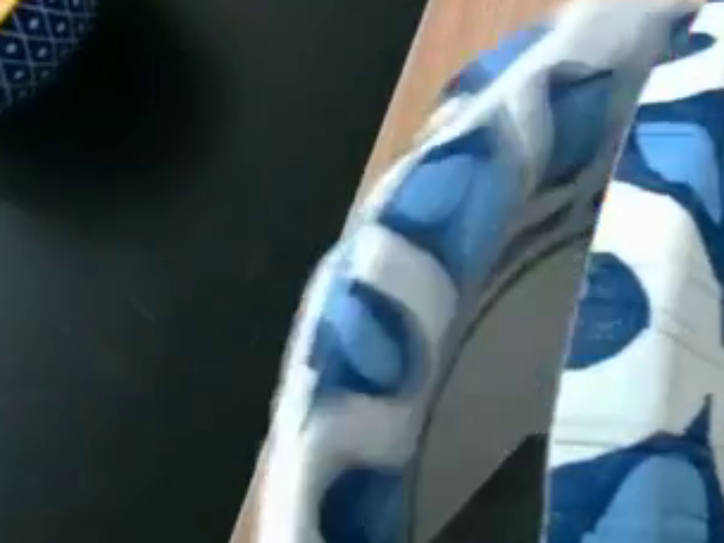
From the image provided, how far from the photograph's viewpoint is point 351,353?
0.084m

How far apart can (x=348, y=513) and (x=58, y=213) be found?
22.0 centimetres

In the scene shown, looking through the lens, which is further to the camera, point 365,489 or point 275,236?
point 275,236

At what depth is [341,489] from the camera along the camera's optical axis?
0.268 ft

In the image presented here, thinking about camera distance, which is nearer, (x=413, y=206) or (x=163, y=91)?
(x=413, y=206)

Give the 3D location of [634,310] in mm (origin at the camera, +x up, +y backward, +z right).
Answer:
(-3, -60, 22)

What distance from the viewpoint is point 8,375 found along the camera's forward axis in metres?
0.268

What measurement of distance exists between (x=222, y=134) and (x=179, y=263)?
0.145 ft

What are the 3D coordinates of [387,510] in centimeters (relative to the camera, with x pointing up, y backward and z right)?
(-2.6, -8.4, 0.3)

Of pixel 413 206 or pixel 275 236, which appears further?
pixel 275 236

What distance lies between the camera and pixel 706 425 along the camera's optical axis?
58 mm

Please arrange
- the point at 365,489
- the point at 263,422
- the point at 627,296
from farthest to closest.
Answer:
the point at 263,422, the point at 365,489, the point at 627,296

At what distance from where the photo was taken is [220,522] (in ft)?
0.794

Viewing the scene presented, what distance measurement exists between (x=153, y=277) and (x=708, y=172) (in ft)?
0.720

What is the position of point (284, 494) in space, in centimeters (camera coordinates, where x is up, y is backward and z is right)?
(-2.3, -8.2, -0.8)

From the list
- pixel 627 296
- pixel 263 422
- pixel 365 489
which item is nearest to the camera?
pixel 627 296

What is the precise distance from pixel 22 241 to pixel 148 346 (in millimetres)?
56

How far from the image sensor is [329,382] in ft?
0.273

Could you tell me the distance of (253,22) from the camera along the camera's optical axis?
27.4 cm

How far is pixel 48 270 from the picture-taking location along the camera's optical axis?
0.272 metres

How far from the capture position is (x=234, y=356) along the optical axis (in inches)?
9.91

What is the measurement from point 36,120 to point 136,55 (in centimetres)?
3.9

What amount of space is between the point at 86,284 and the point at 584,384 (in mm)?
233
